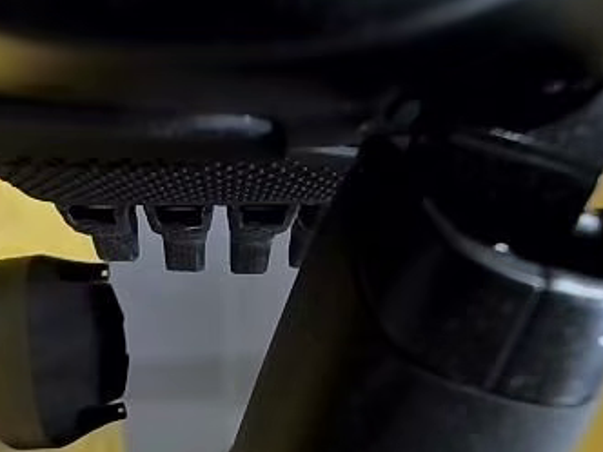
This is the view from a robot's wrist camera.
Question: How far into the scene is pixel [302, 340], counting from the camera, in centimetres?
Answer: 6.4 centimetres

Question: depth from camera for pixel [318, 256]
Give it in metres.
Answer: 0.064 metres

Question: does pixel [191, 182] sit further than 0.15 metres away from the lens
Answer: No

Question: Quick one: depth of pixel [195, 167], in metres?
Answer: 0.075 metres

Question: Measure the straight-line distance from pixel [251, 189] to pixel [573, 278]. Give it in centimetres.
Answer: 4.2 centimetres

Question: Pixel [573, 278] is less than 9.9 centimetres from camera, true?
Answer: Yes

